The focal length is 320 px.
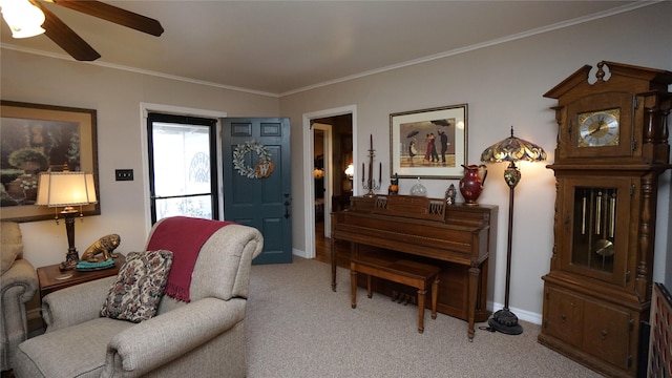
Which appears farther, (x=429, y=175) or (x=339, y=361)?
(x=429, y=175)

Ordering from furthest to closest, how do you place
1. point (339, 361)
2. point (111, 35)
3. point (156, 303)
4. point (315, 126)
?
point (315, 126), point (111, 35), point (339, 361), point (156, 303)

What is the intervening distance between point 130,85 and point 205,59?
3.18 feet

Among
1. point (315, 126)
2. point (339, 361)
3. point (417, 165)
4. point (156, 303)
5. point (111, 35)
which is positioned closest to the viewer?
point (156, 303)

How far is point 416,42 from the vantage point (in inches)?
113

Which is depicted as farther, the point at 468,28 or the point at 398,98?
the point at 398,98

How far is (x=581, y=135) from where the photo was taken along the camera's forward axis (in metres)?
2.20

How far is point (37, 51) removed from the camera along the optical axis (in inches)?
116

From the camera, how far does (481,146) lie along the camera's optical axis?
2.95 meters

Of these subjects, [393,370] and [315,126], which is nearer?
[393,370]

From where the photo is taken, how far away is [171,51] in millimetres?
3047

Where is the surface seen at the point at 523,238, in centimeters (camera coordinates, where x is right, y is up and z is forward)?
(160, -42, 274)

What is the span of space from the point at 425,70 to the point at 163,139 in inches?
124

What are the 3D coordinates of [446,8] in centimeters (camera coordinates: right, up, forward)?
(78, 127, 227)

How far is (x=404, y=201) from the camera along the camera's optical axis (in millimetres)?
2961

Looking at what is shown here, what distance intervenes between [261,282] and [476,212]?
96.0 inches

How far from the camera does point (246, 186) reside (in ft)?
14.2

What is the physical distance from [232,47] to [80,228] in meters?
2.34

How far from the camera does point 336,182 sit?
682 centimetres

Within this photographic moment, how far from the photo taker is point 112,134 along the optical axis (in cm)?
340

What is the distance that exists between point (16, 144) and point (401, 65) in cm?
367

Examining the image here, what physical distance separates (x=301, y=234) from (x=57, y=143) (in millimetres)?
2931

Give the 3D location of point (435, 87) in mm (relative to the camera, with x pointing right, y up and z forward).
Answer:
(992, 1013, 3221)
